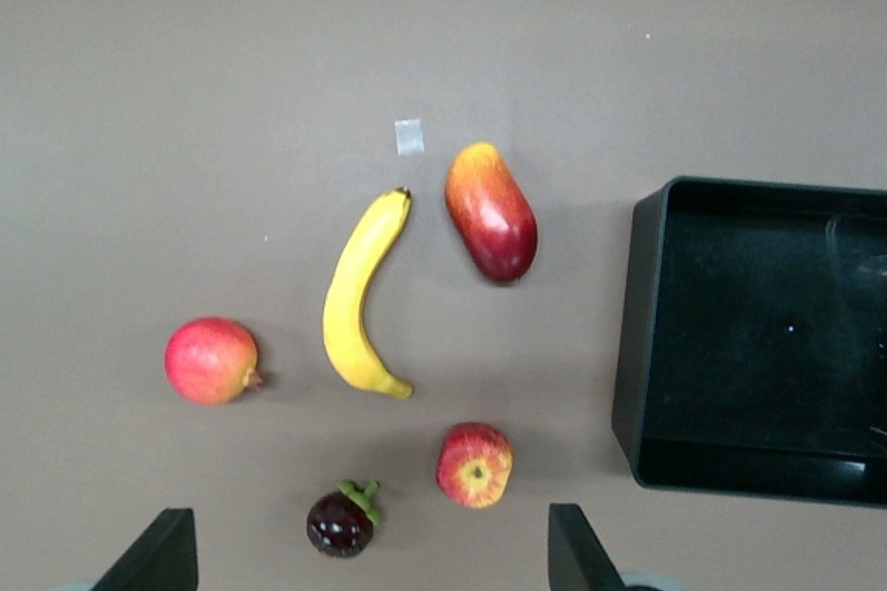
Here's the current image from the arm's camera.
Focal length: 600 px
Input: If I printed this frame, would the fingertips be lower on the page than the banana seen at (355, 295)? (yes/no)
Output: yes
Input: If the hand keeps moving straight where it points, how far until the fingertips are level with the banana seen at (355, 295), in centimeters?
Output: 36.3 centimeters
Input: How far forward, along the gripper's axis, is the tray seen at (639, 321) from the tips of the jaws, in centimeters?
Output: 32.3 centimeters
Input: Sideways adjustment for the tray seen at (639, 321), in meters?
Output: right by 0.193 meters
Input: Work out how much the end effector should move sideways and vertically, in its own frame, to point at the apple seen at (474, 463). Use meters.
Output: right by 0.061 meters / down by 0.110 meters
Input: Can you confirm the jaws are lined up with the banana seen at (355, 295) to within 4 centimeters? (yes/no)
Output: no
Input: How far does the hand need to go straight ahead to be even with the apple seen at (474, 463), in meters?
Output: 0.331 meters
